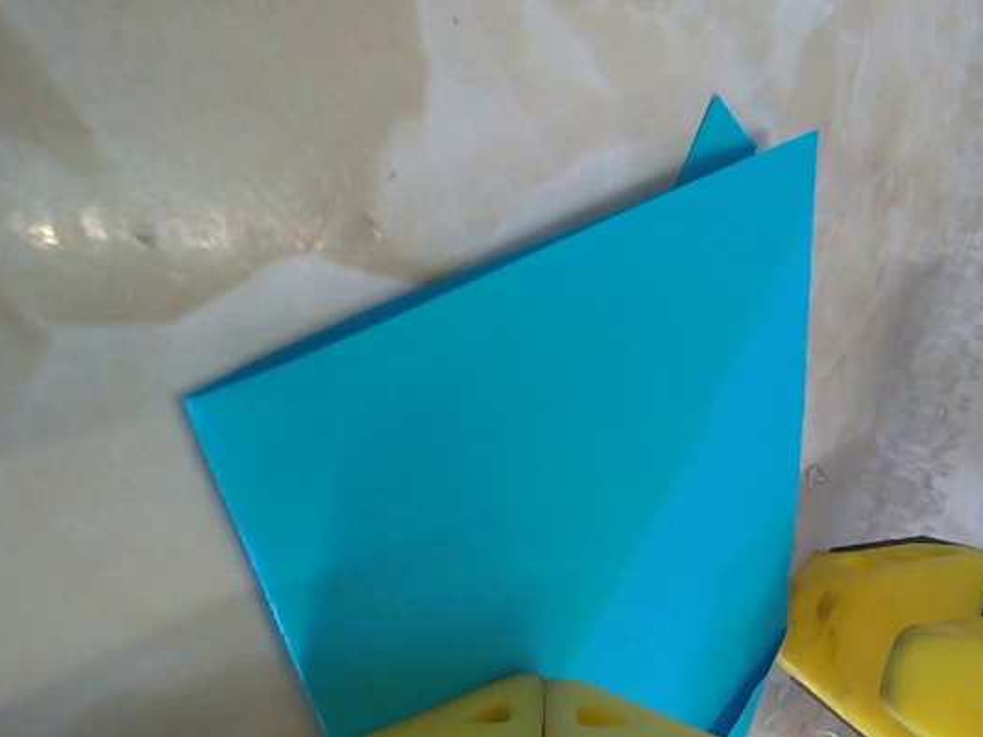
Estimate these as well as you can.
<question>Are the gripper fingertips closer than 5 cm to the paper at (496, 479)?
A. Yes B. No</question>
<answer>A</answer>
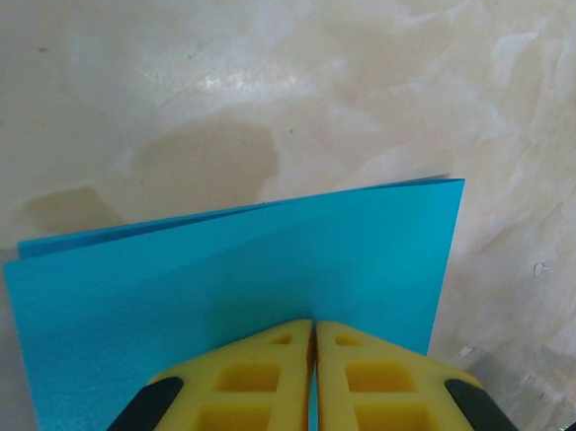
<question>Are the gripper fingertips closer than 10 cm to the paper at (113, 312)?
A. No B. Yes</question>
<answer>B</answer>
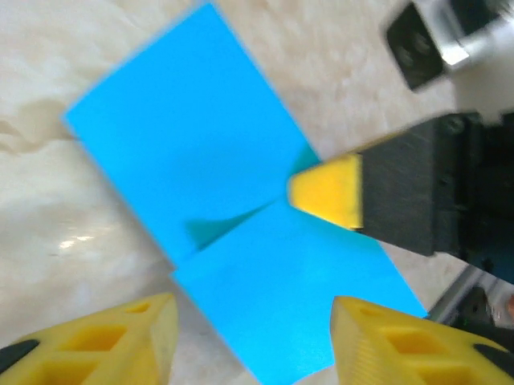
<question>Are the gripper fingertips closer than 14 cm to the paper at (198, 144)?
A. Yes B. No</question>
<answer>A</answer>
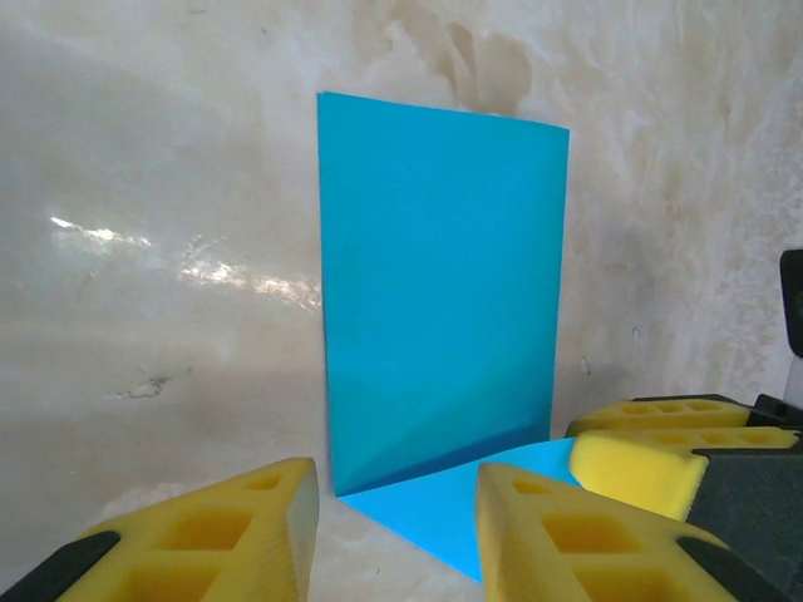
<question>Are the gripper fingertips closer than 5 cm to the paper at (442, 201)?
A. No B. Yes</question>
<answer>A</answer>
